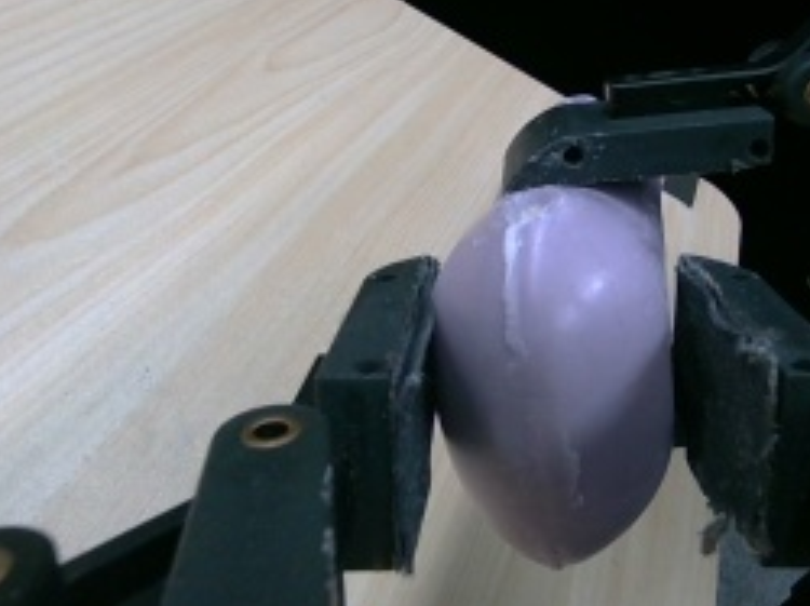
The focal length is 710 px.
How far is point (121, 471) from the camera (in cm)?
18.9
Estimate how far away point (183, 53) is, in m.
0.314
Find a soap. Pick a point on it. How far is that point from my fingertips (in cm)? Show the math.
Where the fingertips would meet: at (562, 309), depth ≈ 11.4 cm
Soap: at (558, 361), depth ≈ 7.9 cm
Forward = object depth − fingertip depth = 7.9 − 11.4 = -3.5 cm
Right of the fingertips ≈ -0.3 cm
Down from the fingertips ≈ 0.4 cm
Distance = √(forward² + right² + down²) = √((-3.5)² + (-0.3)² + 0.4²) = 3.5 cm
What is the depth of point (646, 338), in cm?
8.4
